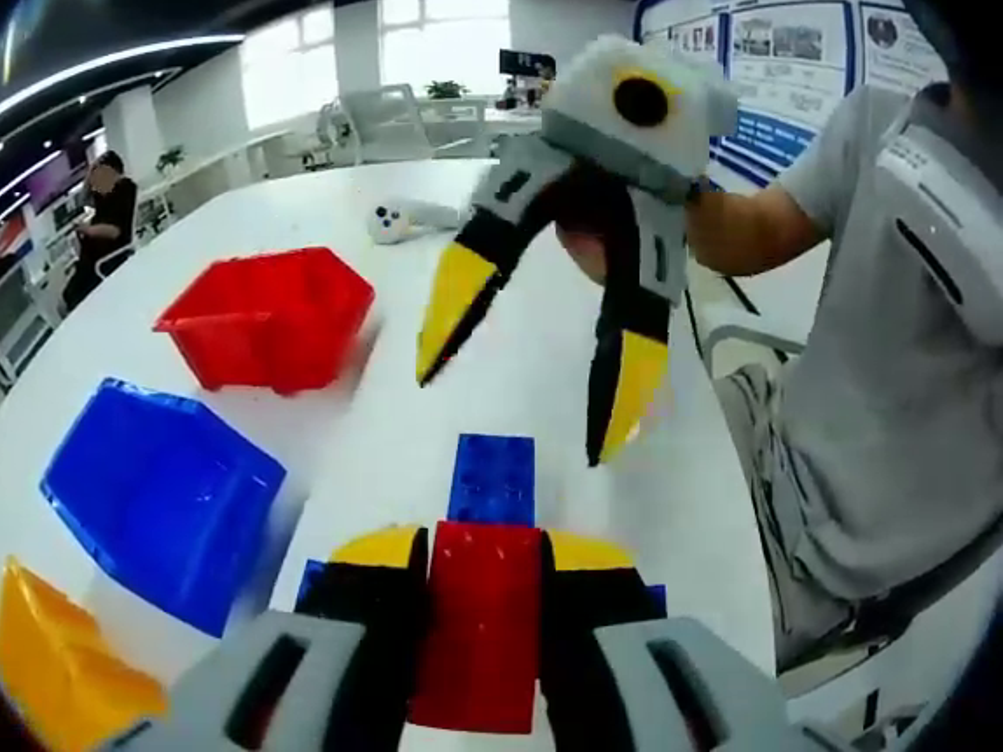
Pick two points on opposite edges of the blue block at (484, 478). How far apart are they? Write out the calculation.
Actual size ≈ 3.0 cm
Edge pixels: (453, 477), (534, 481)
Size in pixels = √((534 − 453)² + (481 − 477)²) = 81 px
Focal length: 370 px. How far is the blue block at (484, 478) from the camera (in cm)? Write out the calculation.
Depth = focal length × actual size / size in pixels = 370 × 3.0 / 81 = 13.7 cm
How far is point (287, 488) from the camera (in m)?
0.21
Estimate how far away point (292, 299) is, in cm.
32.4
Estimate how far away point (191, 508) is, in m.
0.19
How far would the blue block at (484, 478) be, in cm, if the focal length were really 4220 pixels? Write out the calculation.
Depth = focal length × actual size / size in pixels = 4220 × 3.0 / 81 = 156.3 cm
